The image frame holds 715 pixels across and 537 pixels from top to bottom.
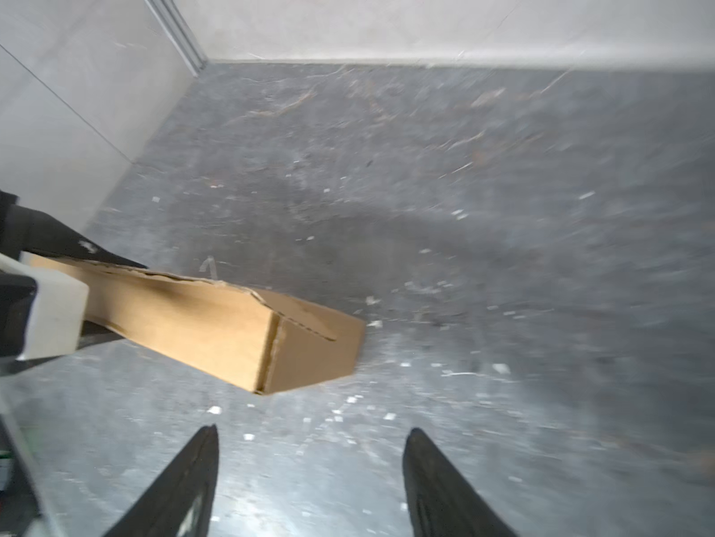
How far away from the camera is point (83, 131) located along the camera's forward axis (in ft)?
1.753

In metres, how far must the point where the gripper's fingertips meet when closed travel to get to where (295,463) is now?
0.223

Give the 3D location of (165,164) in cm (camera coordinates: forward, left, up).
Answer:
(52.7, 36.9, 18.7)

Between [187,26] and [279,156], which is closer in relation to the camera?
[279,156]

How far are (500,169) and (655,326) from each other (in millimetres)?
181

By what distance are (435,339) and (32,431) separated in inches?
21.53

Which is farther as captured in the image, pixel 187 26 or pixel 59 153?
pixel 187 26

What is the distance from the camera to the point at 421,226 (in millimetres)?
349

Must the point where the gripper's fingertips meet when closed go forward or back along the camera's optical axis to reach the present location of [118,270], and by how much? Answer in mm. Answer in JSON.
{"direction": "forward", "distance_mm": 89}

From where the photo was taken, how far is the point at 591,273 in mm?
295

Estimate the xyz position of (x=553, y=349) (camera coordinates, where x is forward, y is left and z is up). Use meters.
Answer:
(0.276, -0.157, -0.062)

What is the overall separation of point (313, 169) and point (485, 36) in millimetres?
277

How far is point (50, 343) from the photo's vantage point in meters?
0.104

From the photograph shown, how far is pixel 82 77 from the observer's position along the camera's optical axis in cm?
51.0

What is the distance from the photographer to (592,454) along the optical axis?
24.4 centimetres

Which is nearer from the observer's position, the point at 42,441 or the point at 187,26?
the point at 42,441

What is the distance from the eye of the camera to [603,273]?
0.960ft

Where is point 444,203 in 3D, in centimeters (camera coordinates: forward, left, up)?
(35.4, -9.2, 6.7)

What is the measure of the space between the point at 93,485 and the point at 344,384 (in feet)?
1.048

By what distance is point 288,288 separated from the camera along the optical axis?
0.354 meters

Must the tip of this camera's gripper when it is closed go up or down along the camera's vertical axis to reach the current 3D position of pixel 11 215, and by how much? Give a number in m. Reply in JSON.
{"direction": "up", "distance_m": 0.079}

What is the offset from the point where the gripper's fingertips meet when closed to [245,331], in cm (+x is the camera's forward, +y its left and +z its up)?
(6.4, 4.6, 1.8)

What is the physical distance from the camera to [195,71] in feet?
2.265

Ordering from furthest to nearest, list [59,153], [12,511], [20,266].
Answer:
1. [59,153]
2. [12,511]
3. [20,266]

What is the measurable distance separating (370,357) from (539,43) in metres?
0.415

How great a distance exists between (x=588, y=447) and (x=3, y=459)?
2.120 feet

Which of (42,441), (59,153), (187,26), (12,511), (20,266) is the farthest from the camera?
(187,26)
